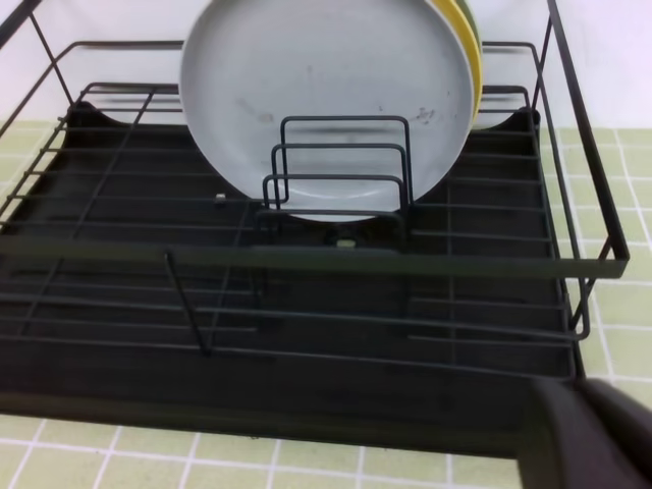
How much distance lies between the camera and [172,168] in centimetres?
50.2

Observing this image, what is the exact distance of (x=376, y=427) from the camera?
1.109 ft

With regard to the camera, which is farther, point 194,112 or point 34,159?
point 34,159

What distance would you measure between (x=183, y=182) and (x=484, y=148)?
0.24 meters

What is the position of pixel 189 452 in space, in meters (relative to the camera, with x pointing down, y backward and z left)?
(0.103, -0.339, 0.068)

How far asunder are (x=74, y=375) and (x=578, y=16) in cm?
41.8

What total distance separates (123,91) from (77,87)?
0.147 feet

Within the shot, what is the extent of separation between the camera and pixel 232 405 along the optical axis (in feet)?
1.16

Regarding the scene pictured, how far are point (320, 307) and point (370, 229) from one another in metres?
0.07

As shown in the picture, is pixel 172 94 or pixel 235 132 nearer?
pixel 235 132

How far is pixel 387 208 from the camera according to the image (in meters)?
0.42

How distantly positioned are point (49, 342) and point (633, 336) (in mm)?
357

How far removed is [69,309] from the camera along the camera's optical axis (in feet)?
1.35

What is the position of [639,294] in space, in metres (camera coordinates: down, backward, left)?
(0.020, -0.395, -0.205)

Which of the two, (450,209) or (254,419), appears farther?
(450,209)

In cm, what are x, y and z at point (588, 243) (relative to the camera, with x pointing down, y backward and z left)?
(-1.3, -42.7, -18.7)

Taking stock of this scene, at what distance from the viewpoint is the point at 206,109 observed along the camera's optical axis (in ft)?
1.29

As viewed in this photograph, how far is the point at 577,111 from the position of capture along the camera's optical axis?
1.112 ft

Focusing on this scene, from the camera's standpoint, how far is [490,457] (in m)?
0.33

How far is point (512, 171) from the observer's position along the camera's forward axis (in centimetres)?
46.5

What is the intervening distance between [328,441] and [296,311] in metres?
0.09
